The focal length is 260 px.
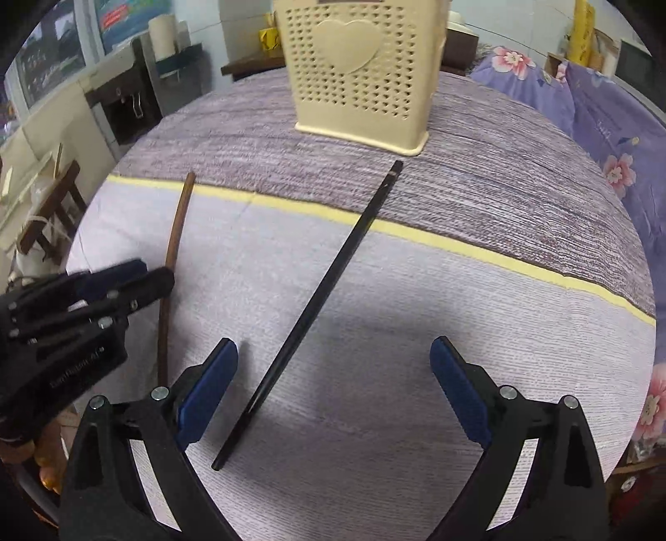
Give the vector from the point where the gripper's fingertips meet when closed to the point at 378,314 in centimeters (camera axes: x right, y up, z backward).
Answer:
(2.2, 1.3, 0.0)

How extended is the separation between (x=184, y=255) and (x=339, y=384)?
0.133m

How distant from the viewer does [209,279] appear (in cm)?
14.5

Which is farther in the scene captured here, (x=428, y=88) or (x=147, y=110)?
(x=147, y=110)

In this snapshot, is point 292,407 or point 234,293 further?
point 234,293

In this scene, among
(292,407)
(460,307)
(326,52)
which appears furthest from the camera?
(326,52)

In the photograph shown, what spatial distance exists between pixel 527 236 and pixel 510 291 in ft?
0.193

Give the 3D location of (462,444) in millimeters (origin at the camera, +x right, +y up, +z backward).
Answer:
(61, -83, -88)

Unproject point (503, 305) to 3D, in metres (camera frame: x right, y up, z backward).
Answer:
(0.100, -0.022, -0.126)

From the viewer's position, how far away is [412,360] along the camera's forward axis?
0.115m

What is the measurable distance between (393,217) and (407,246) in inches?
0.98

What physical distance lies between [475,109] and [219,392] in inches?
17.20

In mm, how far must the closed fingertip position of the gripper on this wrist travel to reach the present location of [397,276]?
49

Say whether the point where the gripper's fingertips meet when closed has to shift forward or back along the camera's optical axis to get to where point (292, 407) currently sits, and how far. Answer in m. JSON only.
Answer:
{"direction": "back", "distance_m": 0.024}

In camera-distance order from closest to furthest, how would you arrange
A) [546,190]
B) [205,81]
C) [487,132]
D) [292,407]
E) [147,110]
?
1. [292,407]
2. [546,190]
3. [487,132]
4. [147,110]
5. [205,81]

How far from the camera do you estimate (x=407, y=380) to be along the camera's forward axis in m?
0.110

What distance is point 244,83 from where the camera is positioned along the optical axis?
38.3cm

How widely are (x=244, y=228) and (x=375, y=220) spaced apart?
88mm

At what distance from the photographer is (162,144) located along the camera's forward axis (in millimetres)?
268

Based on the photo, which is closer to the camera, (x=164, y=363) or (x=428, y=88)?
(x=164, y=363)

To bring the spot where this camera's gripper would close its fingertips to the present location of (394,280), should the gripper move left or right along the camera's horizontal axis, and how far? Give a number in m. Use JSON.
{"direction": "right", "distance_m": 0.033}

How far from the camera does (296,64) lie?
17.4cm

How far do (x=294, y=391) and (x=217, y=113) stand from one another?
37.8 cm

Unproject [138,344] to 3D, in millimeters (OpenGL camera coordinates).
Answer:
(-122, -48, -121)

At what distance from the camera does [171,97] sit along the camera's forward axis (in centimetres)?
61.6

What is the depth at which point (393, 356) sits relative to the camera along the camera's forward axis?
117mm

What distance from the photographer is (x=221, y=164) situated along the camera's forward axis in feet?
0.709
